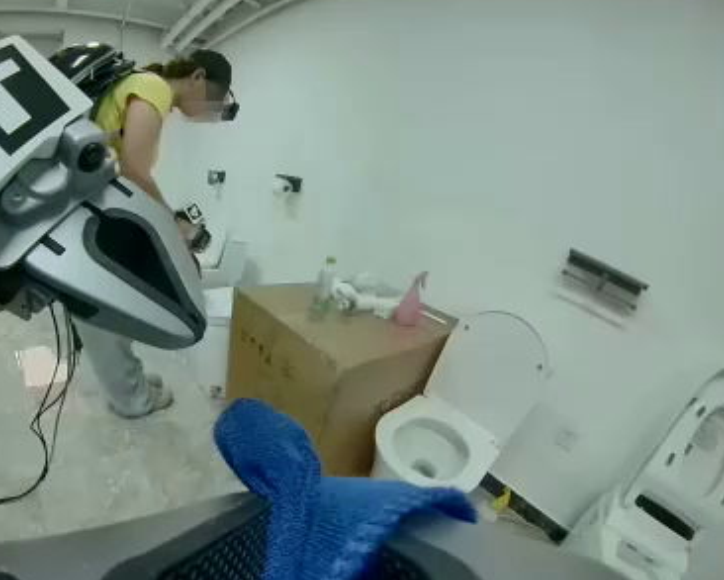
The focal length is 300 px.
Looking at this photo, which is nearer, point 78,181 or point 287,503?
point 287,503

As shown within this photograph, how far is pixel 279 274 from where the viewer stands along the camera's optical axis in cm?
216.2

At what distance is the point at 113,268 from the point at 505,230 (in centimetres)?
135.2

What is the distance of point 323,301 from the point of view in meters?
1.047

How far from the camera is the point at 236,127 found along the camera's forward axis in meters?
2.472

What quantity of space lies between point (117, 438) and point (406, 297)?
131.9 centimetres

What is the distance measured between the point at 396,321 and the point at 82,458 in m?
1.361

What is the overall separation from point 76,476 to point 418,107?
2181mm

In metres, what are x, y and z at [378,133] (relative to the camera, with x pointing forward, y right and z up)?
(1.594, 0.108, 0.842)

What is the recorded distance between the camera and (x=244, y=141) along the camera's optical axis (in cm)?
240.3

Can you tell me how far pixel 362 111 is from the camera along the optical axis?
1.647 meters

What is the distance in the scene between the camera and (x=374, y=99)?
1.599 meters

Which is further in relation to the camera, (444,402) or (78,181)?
(444,402)

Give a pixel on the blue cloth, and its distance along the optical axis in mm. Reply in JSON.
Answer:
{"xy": [301, 543], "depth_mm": 68}

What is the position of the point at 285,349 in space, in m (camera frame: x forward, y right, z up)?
(0.835, -0.219, -0.170)

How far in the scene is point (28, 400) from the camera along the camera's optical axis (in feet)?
2.588

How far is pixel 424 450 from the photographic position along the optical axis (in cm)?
106.6

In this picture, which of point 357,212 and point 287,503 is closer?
point 287,503

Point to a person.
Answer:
(141,123)
